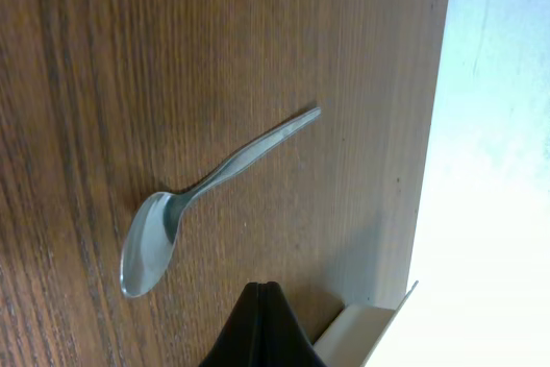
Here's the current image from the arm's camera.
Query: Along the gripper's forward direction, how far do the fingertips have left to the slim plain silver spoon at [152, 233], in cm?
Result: Looks like 3.2 centimetres.
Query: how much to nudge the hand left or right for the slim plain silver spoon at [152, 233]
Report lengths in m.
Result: 0.041 metres left, more or less.
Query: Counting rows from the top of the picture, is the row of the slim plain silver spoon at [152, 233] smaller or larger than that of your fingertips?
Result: The row number is smaller for the slim plain silver spoon at [152, 233].
